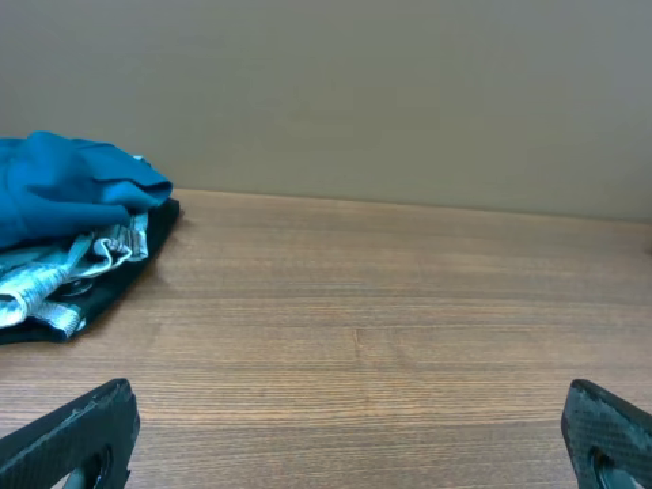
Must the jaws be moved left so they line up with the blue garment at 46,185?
Yes.
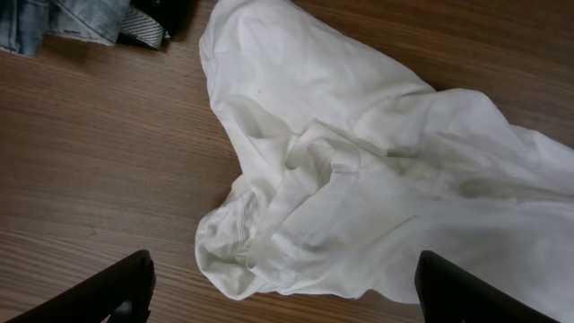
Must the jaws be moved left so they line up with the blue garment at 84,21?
Yes.
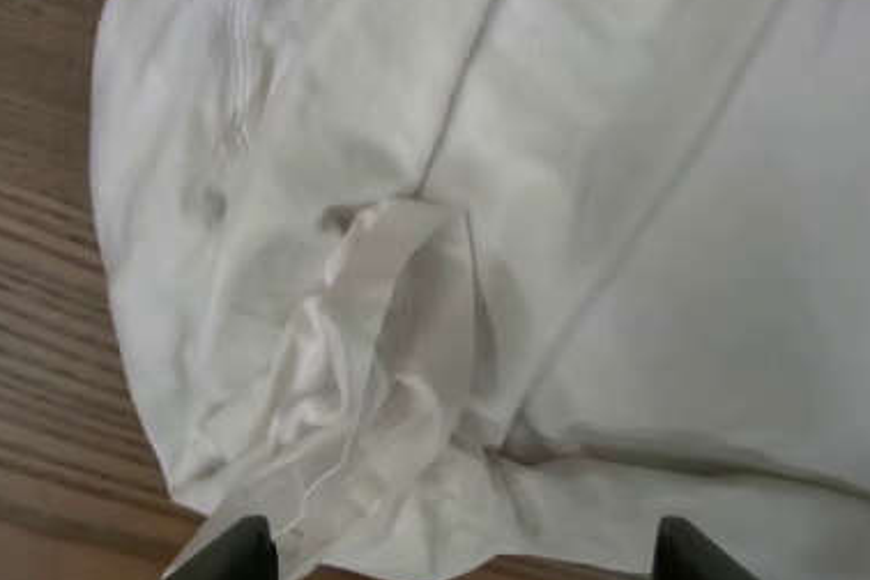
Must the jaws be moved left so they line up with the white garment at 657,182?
No.
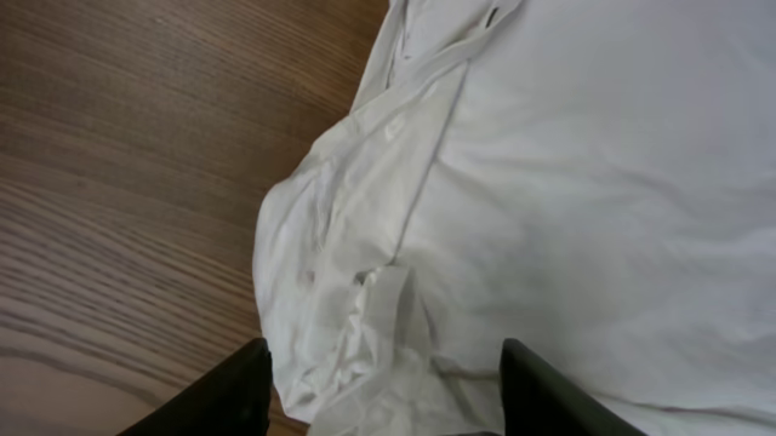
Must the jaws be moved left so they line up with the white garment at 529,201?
No.
